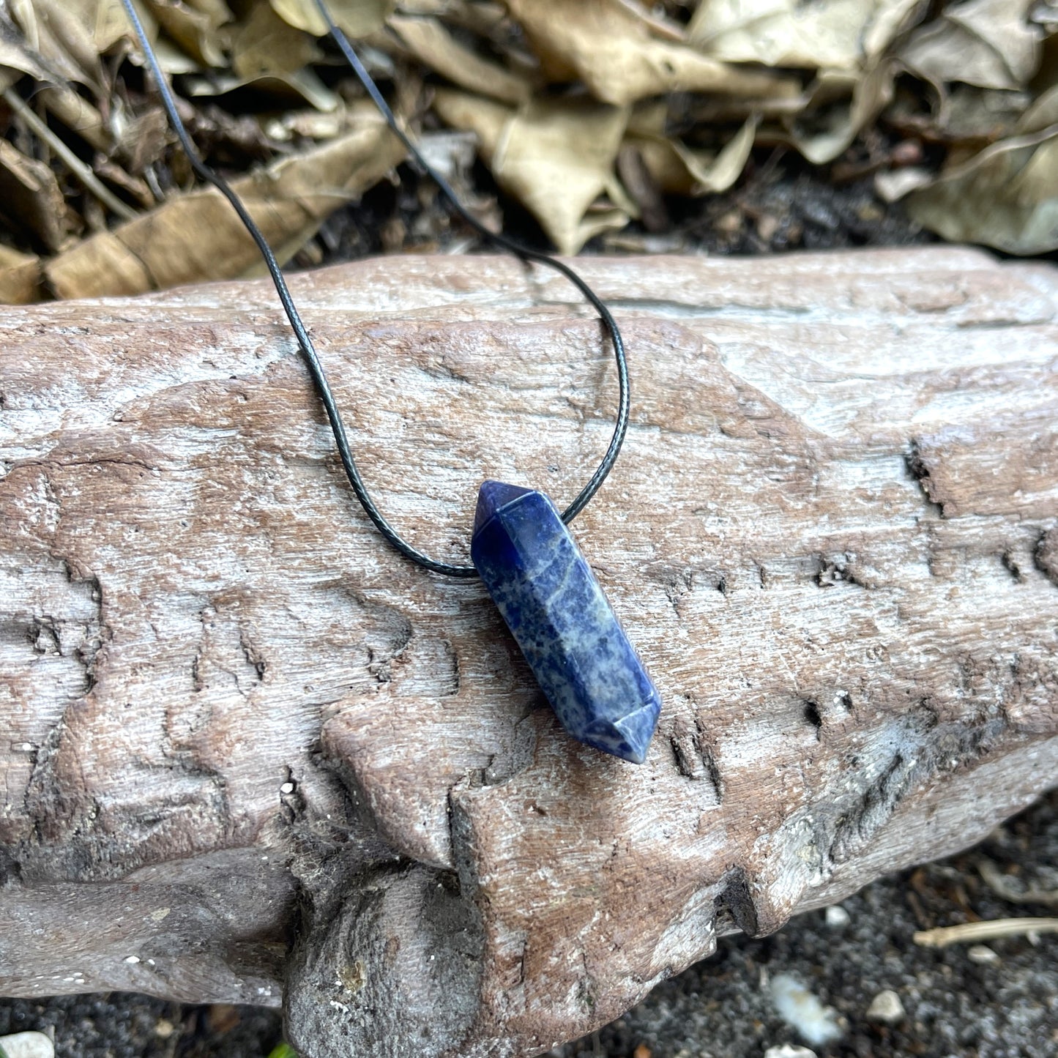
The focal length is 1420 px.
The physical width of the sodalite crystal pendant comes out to 0.4 inches.
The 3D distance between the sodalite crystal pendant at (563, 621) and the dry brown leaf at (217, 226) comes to 3.6 inches.
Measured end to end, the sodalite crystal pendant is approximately 1.5 inches.
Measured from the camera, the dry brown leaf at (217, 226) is 8.4 inches away.
